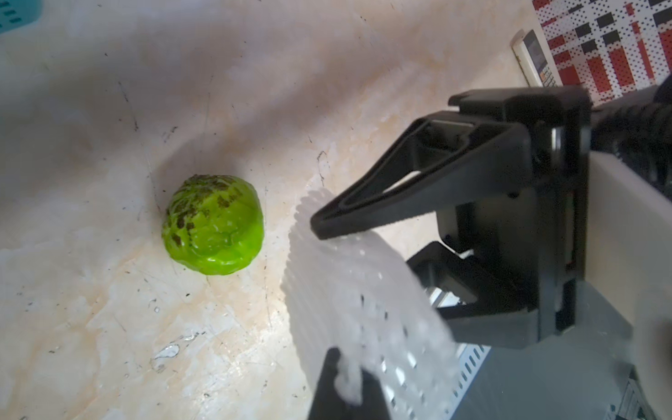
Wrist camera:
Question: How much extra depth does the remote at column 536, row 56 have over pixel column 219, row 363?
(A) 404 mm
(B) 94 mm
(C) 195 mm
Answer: C

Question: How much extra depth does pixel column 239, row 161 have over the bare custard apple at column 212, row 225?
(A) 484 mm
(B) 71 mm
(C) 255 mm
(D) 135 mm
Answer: B

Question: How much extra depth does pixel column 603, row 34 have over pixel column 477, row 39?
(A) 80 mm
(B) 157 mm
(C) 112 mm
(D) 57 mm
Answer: A

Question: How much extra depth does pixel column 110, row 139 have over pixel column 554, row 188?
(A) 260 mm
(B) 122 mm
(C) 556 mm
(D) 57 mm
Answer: B

